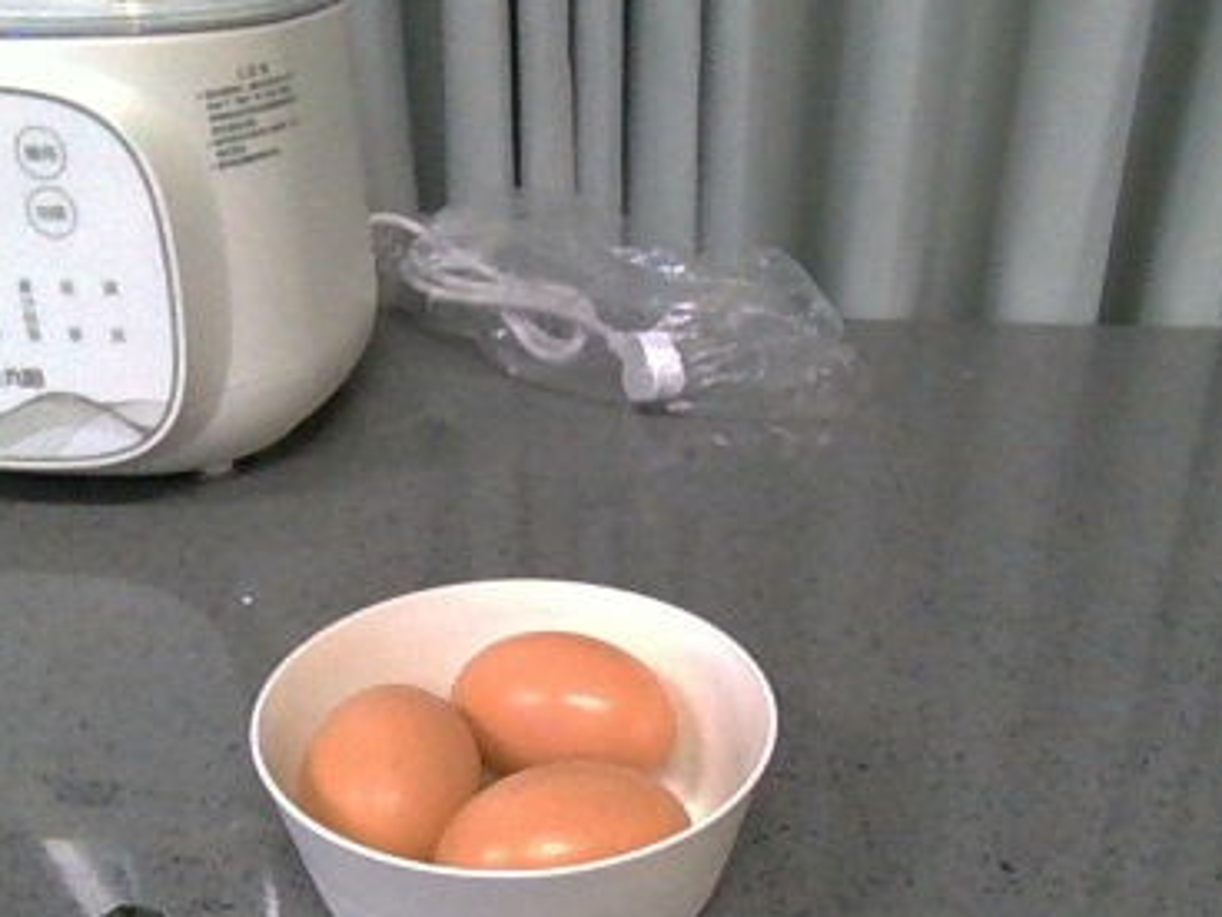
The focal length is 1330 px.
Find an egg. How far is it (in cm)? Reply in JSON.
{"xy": [582, 812], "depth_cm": 27.7}
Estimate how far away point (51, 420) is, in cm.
47.5
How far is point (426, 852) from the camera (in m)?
0.290
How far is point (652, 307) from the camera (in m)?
0.609
